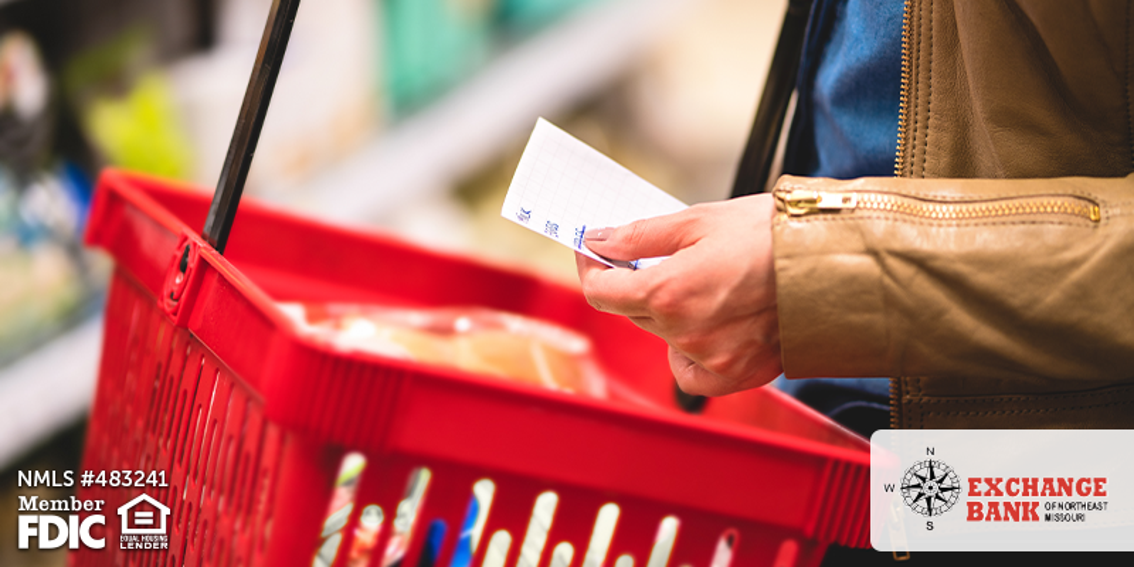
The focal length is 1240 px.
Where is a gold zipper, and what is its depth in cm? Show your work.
Location: (937, 206)
Edge pixels: (776, 194), (1099, 209)
Size in the image = √((1099 - 776)² + (209 - 194)²) = 323 px
Actual size ≈ 13.8 cm
Depth = focal length × actual size / size in the image = 1240 × 13.8 / 323 = 53.0 cm
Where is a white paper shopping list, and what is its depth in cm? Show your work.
Location: (579, 192)
Edge pixels: (516, 172), (685, 207)
Size in the image = √((685 - 516)² + (207 - 172)²) = 173 px
Actual size ≈ 7.8 cm
Depth = focal length × actual size / size in the image = 1240 × 7.8 / 173 = 55.9 cm
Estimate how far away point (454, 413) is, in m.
0.50
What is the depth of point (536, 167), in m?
0.55
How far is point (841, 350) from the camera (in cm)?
52.5
